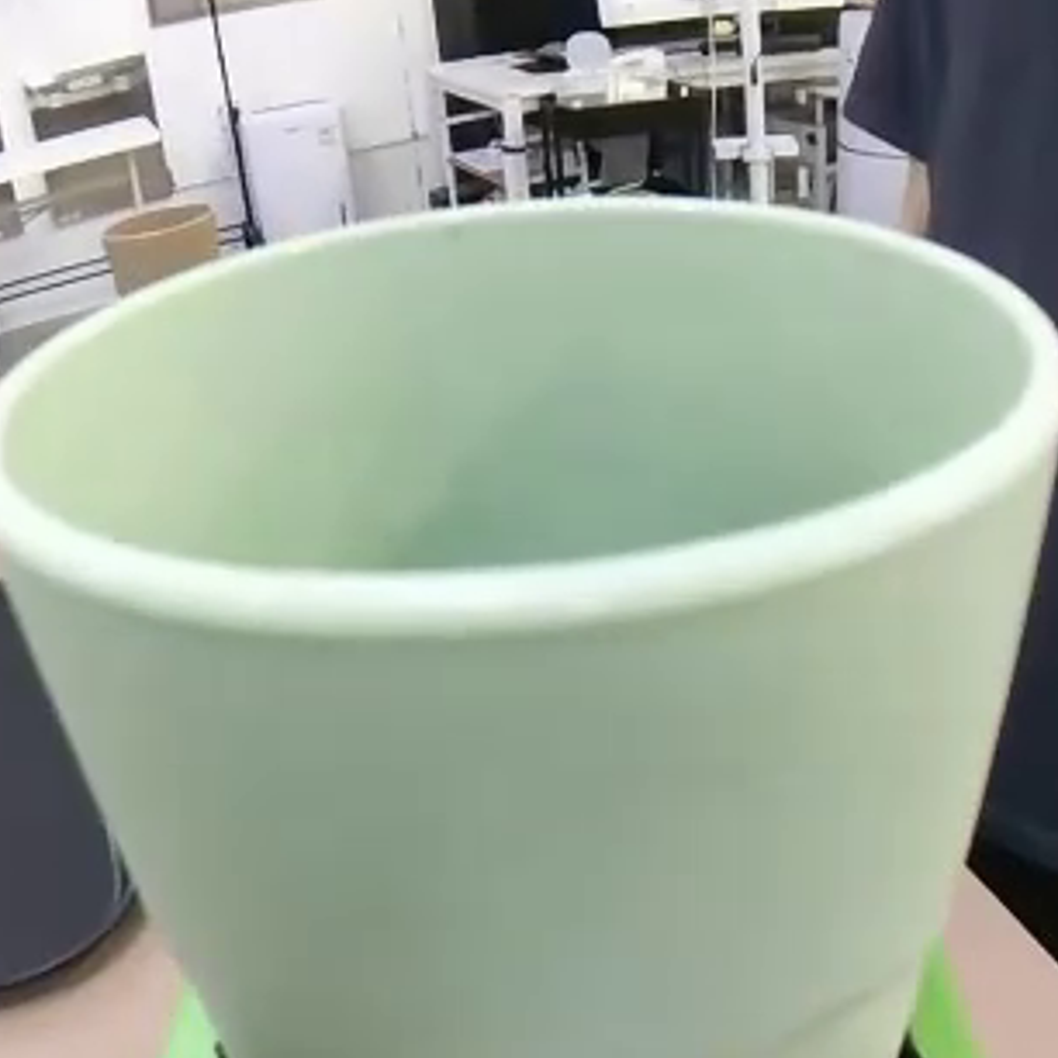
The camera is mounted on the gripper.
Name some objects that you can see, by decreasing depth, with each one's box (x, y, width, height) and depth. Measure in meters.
white cabinet: [242, 104, 111, 138], 3.960 m
white desk: [429, 48, 415, 153], 3.149 m
white cabinet: [837, 7, 72, 221], 2.922 m
brown waste basket: [104, 201, 114, 93], 0.829 m

